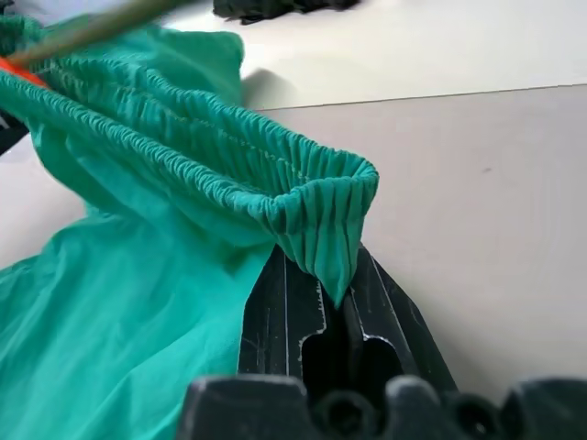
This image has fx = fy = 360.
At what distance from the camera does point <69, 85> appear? Close to 0.14 meters.
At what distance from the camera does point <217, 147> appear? Close to 0.10 meters.
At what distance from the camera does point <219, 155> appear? Close to 0.10 meters.
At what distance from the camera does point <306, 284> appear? Close to 0.06 meters.
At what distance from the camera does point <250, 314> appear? Close to 0.06 meters.
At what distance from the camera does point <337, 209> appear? Close to 0.06 meters.
